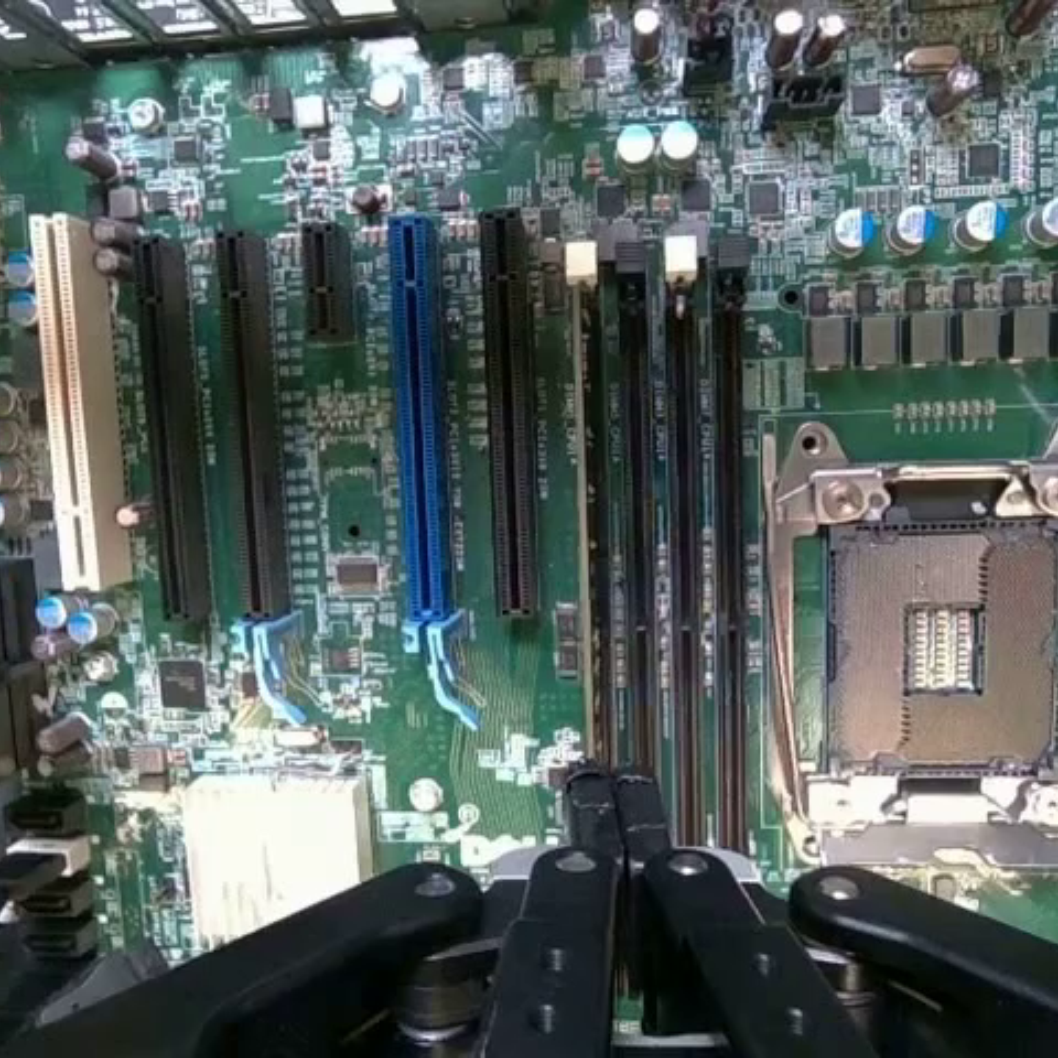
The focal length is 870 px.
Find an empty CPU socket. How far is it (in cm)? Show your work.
Position in the image: (946, 629)
Opposite edges: (946, 772), (950, 523)
Size in the image = sqrt((950 - 946)**2 + (772 - 523)**2) = 249 px
Physical size ~ 5.7 cm
Distance = focal length * physical size / size in the image = 870 * 5.7 / 249 = 19.9 cm
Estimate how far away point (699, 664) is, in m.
0.199
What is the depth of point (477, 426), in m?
0.202
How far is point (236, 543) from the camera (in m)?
0.207
